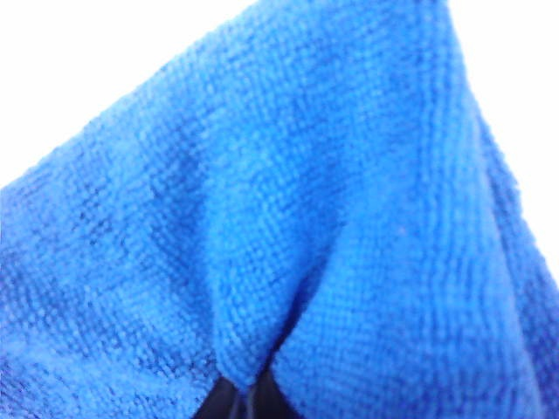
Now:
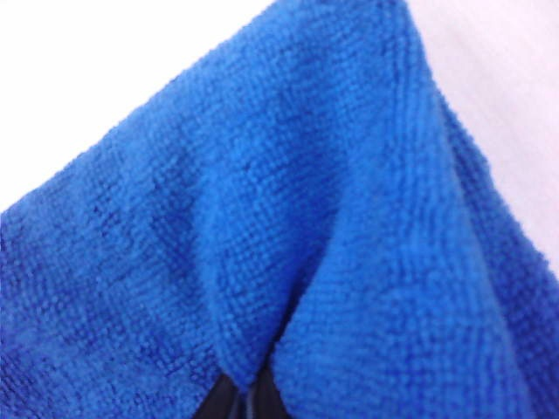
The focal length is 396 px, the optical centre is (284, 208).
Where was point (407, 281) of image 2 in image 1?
moved
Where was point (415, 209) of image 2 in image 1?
moved
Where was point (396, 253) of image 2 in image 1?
moved
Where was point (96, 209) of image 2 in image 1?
moved
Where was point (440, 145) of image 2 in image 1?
moved
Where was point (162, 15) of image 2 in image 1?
out of view
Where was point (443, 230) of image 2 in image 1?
moved
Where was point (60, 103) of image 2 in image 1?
out of view
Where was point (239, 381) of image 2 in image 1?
moved
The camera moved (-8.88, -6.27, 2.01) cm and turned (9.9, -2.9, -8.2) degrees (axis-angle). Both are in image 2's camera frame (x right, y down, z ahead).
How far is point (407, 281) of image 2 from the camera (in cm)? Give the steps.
Same point in image 1: it moved, so can't triangulate
Depth: about 7.8 cm
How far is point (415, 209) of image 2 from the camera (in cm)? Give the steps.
Same point in image 1: it moved, so can't triangulate
Depth: about 8.1 cm
